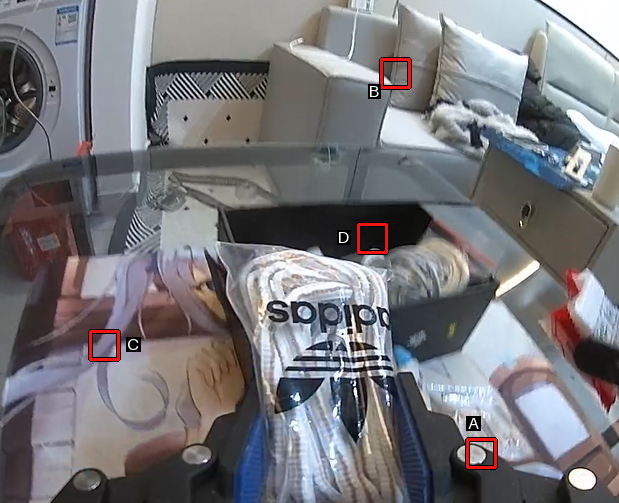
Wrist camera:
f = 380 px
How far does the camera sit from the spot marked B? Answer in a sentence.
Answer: The spot marked B is at a depth of 143.2 cm.
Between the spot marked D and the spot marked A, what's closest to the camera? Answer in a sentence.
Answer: Measured from the camera, the closer of the spot marked D and the spot marked A is the spot marked A.
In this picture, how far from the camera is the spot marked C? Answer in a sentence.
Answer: The spot marked C appears at a camera distance of 23.9 cm.
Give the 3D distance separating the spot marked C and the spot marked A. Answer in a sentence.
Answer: As the crow flies, the spot marked C to the spot marked A is 25.3 cm.
